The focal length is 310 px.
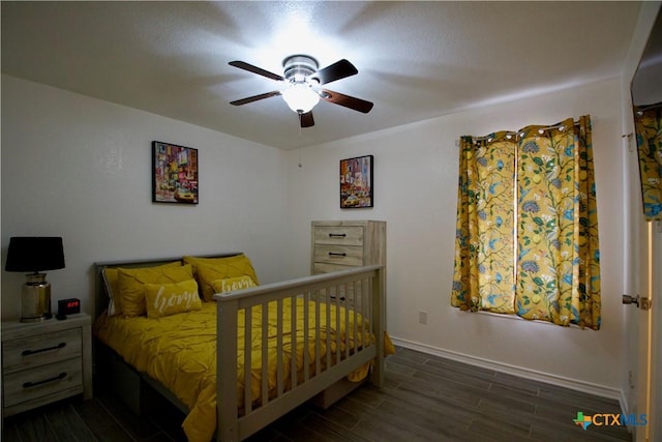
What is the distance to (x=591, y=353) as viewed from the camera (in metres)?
2.29

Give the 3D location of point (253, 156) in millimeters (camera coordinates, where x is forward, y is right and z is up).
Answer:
(3920, -980, 816)

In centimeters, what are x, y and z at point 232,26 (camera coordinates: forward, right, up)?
(168, -54, 106)

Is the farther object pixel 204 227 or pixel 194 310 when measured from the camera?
pixel 204 227

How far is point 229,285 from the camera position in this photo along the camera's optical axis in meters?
2.90

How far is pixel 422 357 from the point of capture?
9.70 ft

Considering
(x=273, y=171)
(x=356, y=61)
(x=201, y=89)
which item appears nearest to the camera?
(x=356, y=61)

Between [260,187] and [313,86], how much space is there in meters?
2.18

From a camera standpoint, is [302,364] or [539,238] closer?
[302,364]

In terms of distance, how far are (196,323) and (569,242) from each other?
2.84 metres

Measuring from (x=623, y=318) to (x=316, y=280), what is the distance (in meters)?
2.20

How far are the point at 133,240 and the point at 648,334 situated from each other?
3.60 meters

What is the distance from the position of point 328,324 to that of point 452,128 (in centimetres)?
217

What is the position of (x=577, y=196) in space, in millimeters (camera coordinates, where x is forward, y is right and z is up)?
(2268, 1815, 183)

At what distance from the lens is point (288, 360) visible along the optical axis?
5.84 ft

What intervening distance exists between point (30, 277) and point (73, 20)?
68.6 inches

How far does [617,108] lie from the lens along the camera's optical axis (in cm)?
223

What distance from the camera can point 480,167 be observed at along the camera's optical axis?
2.75m

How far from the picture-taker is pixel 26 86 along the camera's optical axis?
2.28m

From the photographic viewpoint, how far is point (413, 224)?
10.5 ft

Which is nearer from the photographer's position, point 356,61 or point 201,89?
point 356,61

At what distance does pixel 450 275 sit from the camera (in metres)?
2.94

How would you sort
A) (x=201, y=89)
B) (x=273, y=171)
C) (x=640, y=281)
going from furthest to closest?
(x=273, y=171) → (x=201, y=89) → (x=640, y=281)
